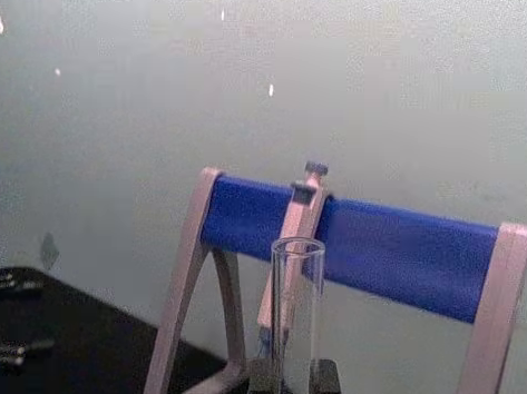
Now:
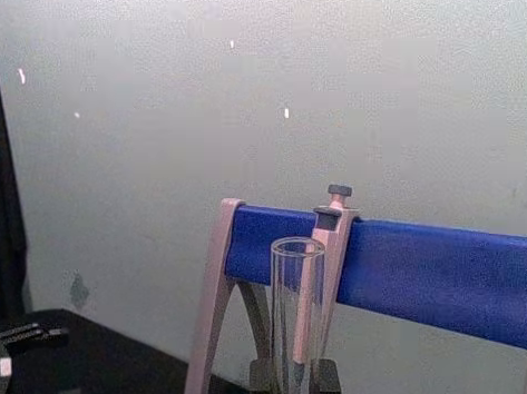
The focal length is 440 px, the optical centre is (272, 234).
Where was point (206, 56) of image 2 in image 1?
[195, 25]
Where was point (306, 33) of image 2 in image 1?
[297, 14]
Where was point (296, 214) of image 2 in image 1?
[275, 188]
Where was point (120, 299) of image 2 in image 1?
[91, 261]
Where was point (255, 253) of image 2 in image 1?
[232, 223]
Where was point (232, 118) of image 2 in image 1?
[217, 90]
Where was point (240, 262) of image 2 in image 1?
[216, 231]
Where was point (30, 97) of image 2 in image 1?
[7, 48]
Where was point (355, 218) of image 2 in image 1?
[329, 196]
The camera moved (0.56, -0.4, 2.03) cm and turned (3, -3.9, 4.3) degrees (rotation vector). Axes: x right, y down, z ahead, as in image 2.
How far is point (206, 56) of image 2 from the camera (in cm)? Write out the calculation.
Match in image 1: (195, 25)
Lens distortion: small
With the camera's turn undone = (195, 25) rotated by (-3, 3.9, -4.3) degrees = (213, 60)
Parallax in x = 213 - 206 = 7 px, too small to triangulate
Depth by eye ≈ 55.4 cm
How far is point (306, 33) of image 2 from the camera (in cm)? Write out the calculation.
Match in image 1: (297, 14)
Lens distortion: small
With the camera's turn undone = (297, 14) rotated by (-3, 3.9, -4.3) degrees = (311, 39)
Parallax in y = 39 - 33 = 6 px, too small to triangulate
Depth by eye ≈ 46.4 cm
